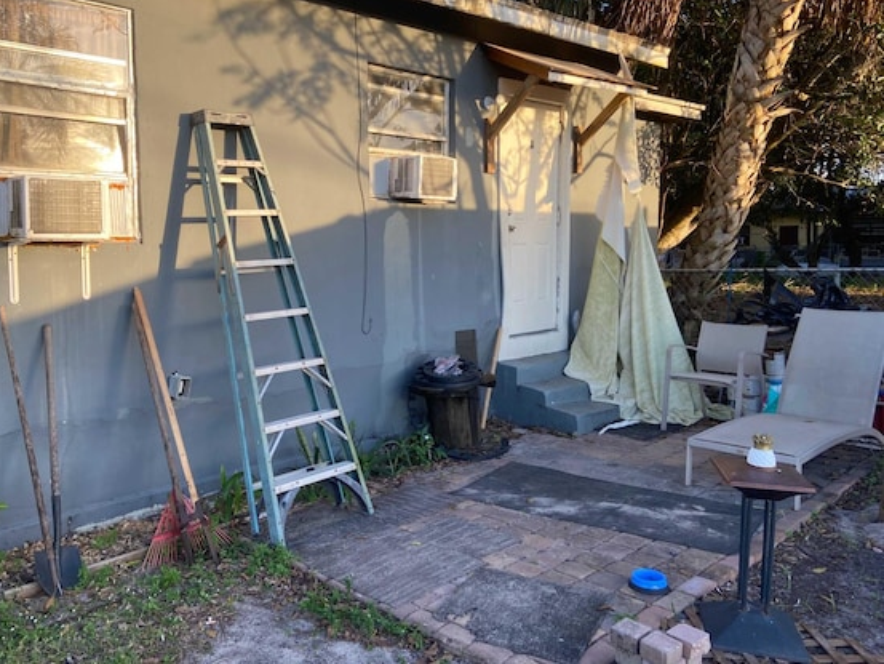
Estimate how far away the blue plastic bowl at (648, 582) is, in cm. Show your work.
Edge pixels: (628, 581), (668, 581)
Real size ≈ 17.8 cm
Size in pixels = 668 - 628 = 40 px
Focal length ≈ 720 px
Depth = focal length * real size / size in pixels = 720 * 17.8 / 40 = 320.4 cm
